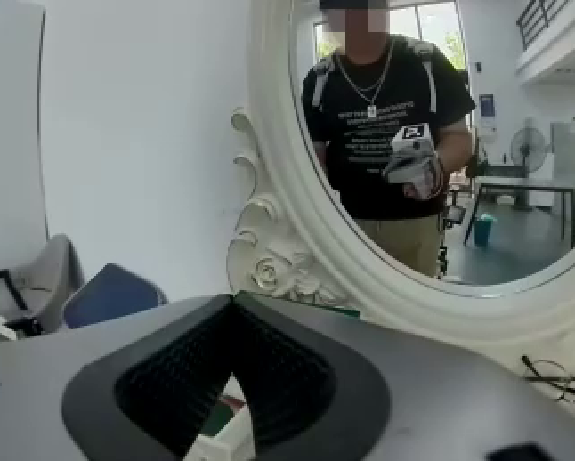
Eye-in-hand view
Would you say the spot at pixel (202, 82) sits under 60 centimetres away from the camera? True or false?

True

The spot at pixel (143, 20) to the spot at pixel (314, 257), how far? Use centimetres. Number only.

59.5

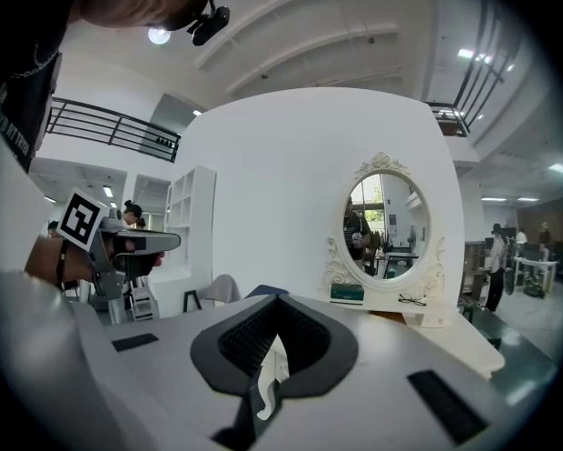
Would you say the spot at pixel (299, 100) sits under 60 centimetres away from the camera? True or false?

False

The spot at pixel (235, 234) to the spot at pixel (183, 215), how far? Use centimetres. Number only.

68.0

